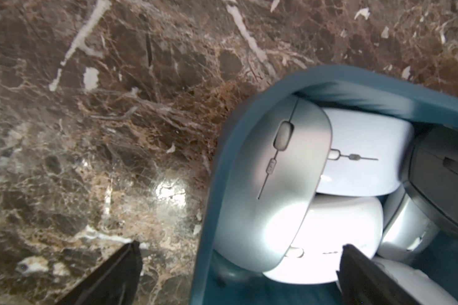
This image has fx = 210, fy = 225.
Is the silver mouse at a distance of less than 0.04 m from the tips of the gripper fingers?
nope
